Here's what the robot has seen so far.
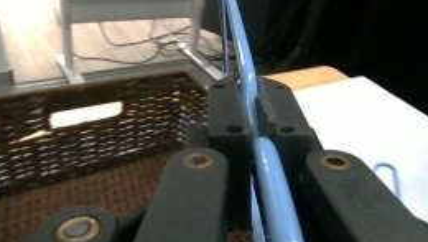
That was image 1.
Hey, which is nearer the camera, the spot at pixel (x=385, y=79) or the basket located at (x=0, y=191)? basket located at (x=0, y=191)
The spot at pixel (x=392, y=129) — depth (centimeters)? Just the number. 65.9
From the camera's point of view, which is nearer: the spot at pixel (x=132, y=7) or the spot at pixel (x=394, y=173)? spot at pixel (x=394, y=173)
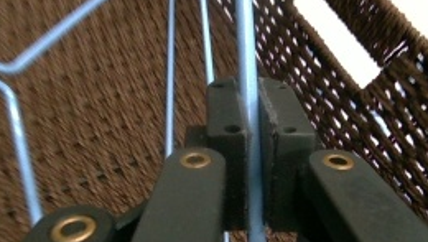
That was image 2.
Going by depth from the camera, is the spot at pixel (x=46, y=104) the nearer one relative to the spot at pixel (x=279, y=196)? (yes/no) no
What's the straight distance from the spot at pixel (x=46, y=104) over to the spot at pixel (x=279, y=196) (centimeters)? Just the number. 18.9
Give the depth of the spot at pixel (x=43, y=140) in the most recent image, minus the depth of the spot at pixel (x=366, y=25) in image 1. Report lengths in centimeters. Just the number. -124.7
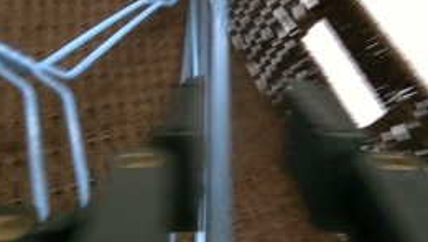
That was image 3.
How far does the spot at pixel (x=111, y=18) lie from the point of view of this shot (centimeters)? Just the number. 28.8
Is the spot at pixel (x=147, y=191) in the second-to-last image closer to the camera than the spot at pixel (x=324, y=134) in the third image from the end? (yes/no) yes
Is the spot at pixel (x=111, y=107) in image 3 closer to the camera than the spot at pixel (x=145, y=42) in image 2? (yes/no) yes
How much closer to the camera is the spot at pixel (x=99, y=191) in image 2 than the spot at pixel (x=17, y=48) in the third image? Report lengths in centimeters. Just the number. 3.2
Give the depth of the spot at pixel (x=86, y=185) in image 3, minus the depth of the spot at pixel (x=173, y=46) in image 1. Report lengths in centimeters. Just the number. -221.0
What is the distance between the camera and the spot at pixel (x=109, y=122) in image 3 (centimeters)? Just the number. 23.6
